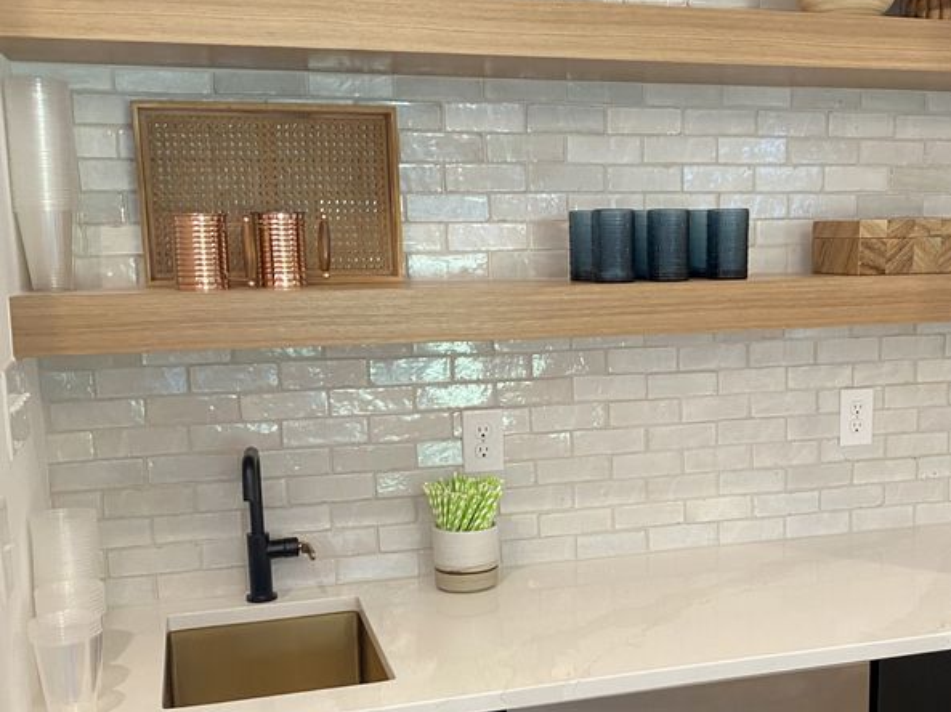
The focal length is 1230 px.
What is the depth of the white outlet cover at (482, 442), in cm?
244.1
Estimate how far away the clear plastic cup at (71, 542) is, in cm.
182.8
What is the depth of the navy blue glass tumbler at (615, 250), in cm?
221.1
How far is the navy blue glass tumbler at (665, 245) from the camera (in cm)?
224.4
